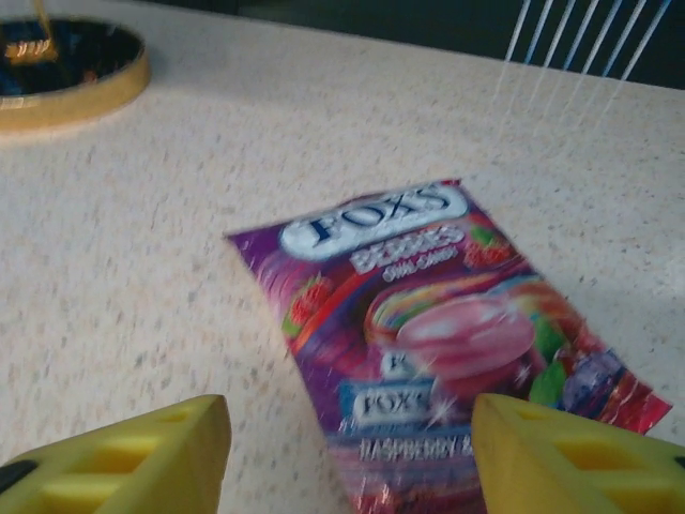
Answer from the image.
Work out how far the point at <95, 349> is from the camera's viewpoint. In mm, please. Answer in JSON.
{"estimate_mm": 174}
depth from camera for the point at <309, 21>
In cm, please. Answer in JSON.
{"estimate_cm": 42.5}
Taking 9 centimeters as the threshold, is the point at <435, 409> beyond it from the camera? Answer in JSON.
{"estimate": true}
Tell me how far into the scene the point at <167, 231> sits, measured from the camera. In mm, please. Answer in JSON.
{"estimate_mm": 223}
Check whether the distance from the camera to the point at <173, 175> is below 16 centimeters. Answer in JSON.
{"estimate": false}
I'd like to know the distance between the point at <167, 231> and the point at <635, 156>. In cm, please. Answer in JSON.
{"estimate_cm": 32.6}
